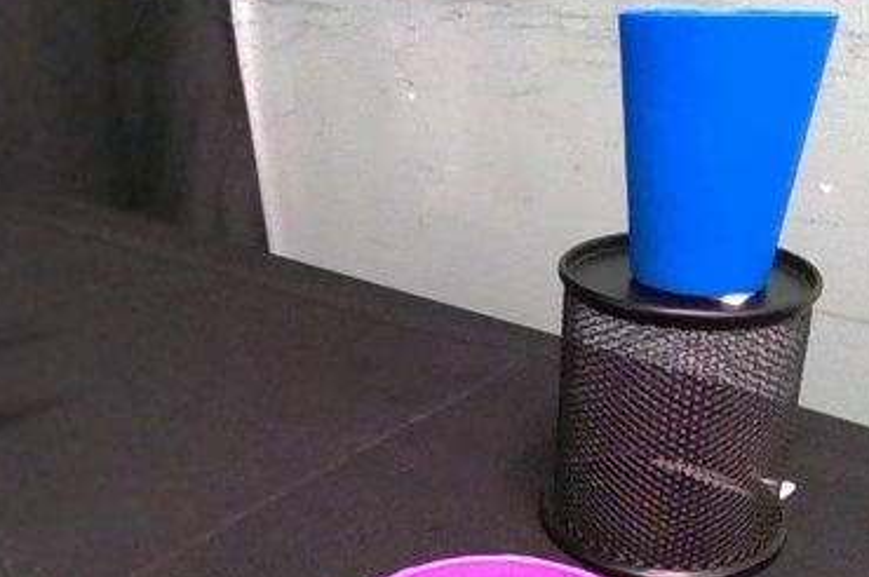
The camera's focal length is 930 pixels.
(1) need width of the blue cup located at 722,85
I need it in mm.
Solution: 50 millimetres
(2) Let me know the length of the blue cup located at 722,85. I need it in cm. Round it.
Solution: 8 centimetres
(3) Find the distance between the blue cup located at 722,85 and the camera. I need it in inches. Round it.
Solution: 10 inches
